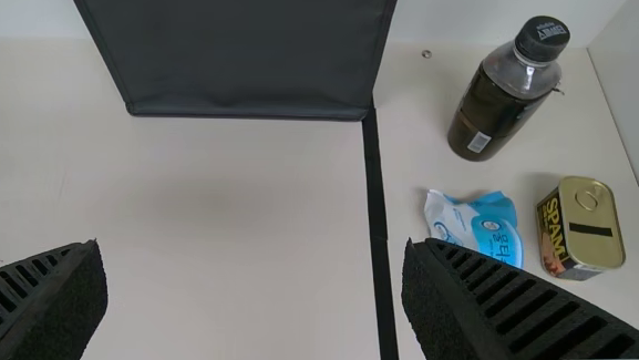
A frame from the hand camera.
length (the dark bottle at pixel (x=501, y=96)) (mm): 166
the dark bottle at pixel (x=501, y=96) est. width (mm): 72
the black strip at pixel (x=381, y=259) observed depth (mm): 461
